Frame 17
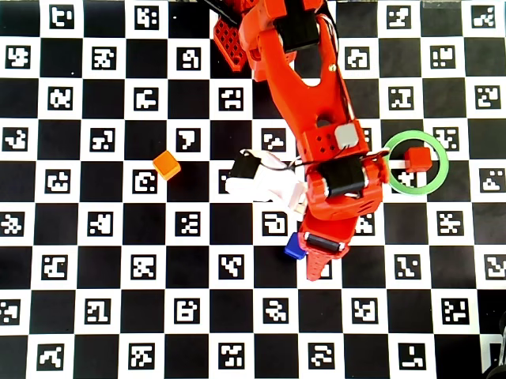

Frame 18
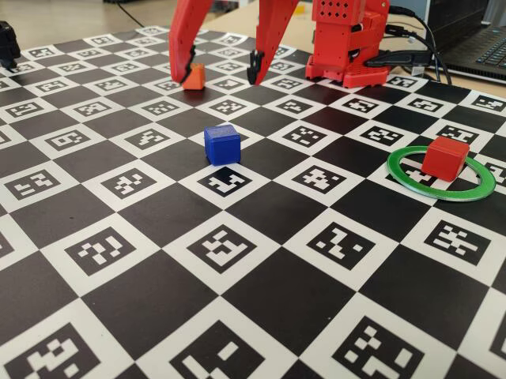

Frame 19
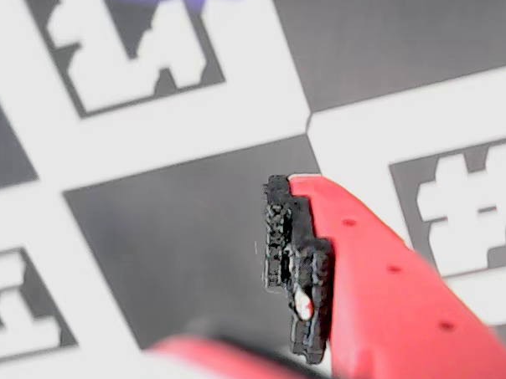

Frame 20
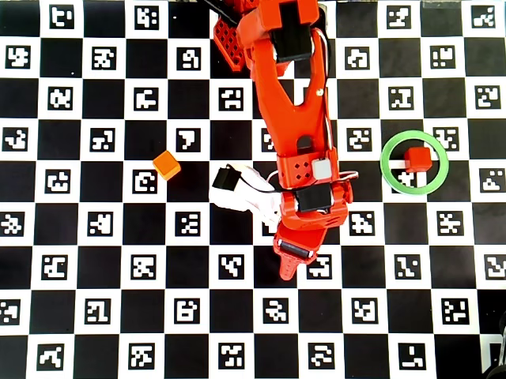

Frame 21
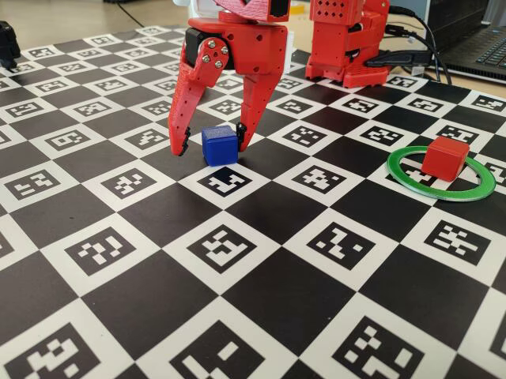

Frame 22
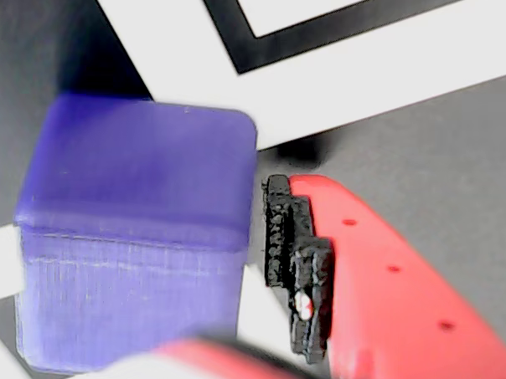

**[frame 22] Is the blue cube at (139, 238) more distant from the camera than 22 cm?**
No.

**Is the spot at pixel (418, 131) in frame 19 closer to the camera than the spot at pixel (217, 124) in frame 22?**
No.

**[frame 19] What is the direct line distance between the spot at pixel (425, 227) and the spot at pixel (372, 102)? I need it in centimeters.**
6.7

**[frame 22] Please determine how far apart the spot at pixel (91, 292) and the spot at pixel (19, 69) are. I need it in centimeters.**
5.3

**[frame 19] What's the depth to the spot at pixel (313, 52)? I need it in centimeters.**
22.5

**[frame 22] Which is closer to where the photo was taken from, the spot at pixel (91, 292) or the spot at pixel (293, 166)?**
spot at pixel (91, 292)

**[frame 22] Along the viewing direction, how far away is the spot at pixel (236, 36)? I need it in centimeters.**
11.8

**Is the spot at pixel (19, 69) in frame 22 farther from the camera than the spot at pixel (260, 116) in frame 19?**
No.

